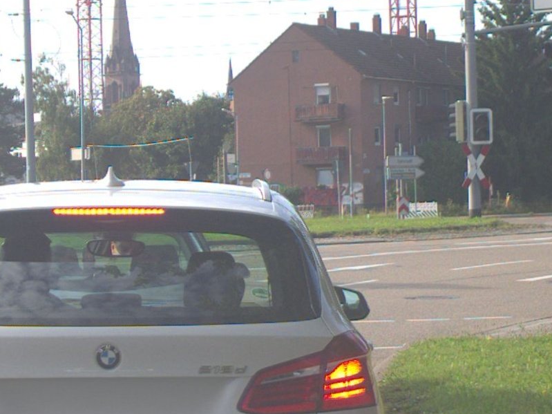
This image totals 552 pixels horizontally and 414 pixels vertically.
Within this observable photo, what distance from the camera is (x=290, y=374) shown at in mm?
7044

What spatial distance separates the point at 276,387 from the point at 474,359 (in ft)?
38.4

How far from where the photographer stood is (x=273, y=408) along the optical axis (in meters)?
7.05

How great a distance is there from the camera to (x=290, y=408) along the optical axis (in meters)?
7.08

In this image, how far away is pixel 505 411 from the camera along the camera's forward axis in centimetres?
1409

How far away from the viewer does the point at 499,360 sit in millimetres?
18355

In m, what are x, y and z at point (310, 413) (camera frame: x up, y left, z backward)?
(-0.61, -0.10, -7.06)

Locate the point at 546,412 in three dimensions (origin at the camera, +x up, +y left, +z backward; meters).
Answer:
(-1.21, -1.60, -14.10)

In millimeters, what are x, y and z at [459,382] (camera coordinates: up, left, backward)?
(-1184, -1243, -16118)

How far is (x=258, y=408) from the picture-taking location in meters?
7.00

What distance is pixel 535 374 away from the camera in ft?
55.7

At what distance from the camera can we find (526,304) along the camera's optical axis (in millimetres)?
30100

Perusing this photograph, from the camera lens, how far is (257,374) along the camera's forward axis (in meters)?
7.02
